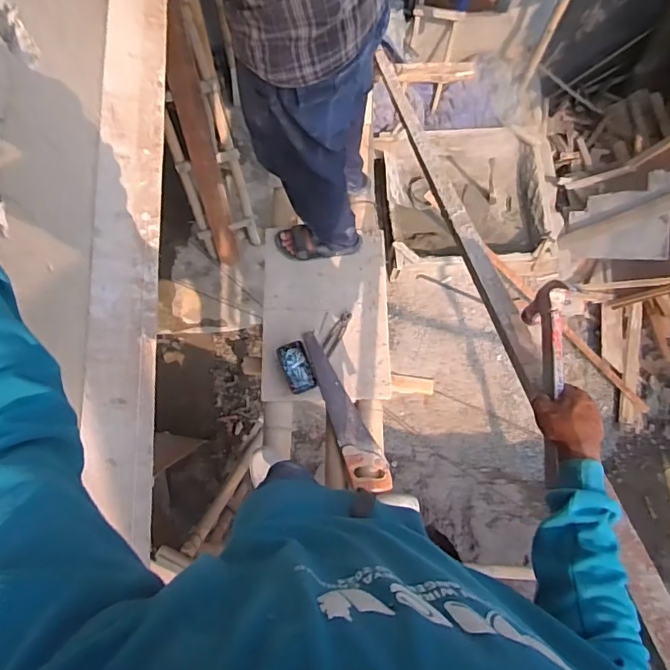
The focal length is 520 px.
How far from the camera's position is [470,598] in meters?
0.349

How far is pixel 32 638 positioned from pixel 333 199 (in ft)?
3.874

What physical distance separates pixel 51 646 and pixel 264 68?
86.3 cm

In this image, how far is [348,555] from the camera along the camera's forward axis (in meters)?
0.428

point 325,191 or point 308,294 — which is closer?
point 325,191

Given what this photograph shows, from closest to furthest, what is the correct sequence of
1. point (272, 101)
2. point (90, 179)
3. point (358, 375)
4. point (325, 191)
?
point (90, 179), point (272, 101), point (325, 191), point (358, 375)

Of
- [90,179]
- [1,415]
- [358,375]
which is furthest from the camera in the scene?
[358,375]

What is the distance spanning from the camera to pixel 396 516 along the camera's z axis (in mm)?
678

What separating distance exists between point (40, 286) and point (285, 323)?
879mm

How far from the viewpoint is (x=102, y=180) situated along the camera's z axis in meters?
0.804

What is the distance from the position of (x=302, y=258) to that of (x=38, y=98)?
918 mm

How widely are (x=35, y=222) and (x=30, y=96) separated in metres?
0.159

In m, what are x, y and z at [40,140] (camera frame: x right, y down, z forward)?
(-0.380, -0.251, 0.664)

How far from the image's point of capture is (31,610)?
0.683ft

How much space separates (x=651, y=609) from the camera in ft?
1.629

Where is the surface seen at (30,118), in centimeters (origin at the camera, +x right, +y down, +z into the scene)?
(-38.1, -27.0, 64.3)

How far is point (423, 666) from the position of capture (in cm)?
23.7

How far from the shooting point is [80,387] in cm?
72.0

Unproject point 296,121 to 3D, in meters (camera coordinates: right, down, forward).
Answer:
(-0.070, -0.387, 0.934)

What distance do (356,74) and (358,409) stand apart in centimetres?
85.2

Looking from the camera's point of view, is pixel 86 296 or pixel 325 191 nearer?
pixel 86 296

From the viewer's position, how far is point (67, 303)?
0.707 meters
